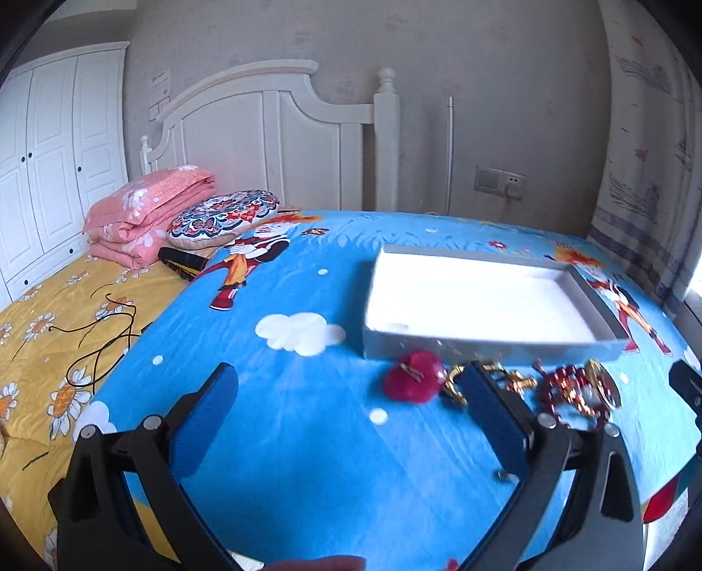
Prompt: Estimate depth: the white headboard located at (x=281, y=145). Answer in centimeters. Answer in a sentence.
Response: The white headboard located at (x=281, y=145) appears at a camera distance of 89.7 centimeters.

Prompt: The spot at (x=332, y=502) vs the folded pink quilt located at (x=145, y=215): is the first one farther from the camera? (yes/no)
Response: No

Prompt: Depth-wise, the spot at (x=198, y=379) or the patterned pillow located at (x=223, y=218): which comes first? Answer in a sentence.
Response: In this photo, of the spot at (x=198, y=379) and the patterned pillow located at (x=223, y=218), the one closer to the camera is the spot at (x=198, y=379).

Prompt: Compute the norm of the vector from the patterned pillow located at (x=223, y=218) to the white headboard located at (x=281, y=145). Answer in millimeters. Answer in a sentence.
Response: The distance separating the patterned pillow located at (x=223, y=218) and the white headboard located at (x=281, y=145) is roughly 436 millimeters.

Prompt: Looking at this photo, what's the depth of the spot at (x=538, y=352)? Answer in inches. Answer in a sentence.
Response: In this image, the depth of the spot at (x=538, y=352) is roughly 7.4 inches.

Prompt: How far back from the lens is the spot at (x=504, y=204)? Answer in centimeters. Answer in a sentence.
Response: The z-distance from the camera to the spot at (x=504, y=204) is 77.0 centimeters.

